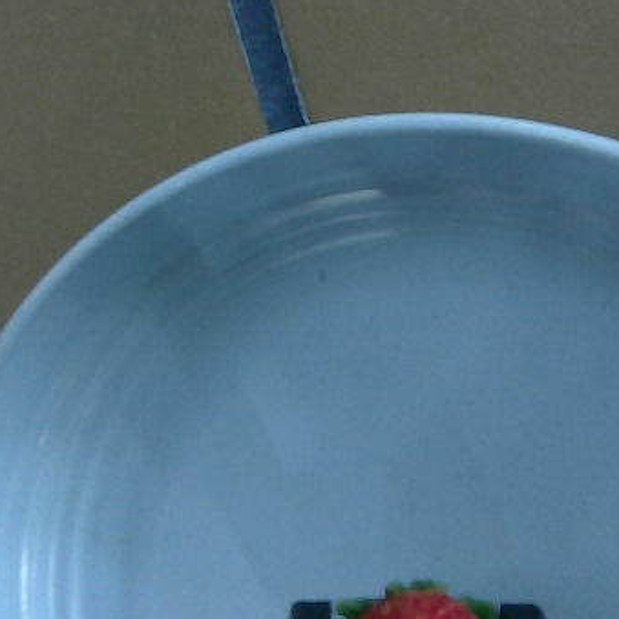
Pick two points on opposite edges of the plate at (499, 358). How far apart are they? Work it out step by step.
True size ~ 9.0 cm
Edge pixels: (423, 115), (423, 576)
Apparent size = 576 - 115 = 461 px
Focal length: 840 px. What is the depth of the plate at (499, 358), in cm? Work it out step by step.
Distance from the camera = focal length * true size / apparent size = 840 * 9.0 / 461 = 16.4 cm
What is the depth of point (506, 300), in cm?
15.9
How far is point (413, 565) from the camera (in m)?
0.165
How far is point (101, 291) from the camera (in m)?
0.165
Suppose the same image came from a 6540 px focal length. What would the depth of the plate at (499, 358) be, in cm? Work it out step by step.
Distance from the camera = focal length * true size / apparent size = 6540 * 9.0 / 461 = 127.7 cm
